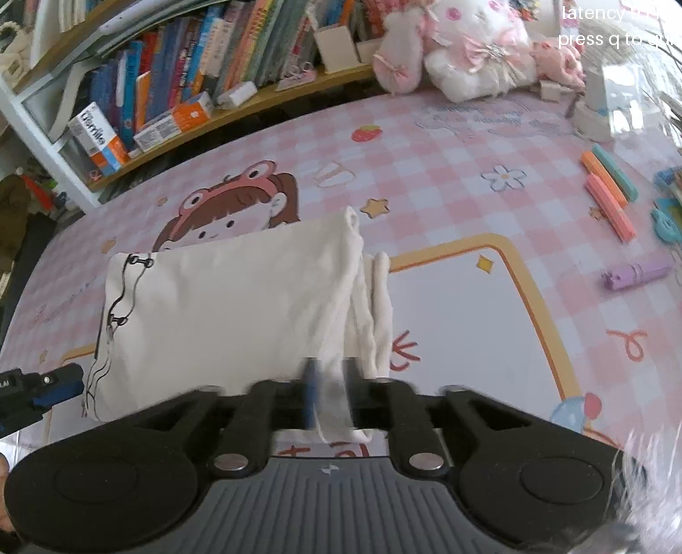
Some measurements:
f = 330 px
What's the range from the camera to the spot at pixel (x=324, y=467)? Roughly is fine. 5 cm.
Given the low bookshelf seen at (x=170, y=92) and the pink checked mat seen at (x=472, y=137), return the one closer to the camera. The pink checked mat.
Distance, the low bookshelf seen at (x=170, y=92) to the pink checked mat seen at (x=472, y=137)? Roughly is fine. 50 cm.
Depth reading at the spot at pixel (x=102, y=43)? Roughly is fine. 34 cm.
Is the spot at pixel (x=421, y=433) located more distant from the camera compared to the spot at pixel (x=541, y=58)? No.
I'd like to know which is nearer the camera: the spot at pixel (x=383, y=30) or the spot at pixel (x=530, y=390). The spot at pixel (x=530, y=390).
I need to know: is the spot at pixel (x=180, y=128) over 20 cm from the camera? Yes.
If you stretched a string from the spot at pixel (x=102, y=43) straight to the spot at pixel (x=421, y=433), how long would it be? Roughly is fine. 66 cm.
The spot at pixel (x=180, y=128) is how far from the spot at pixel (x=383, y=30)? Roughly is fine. 37 cm.
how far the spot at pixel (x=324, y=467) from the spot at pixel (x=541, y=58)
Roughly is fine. 48 cm.
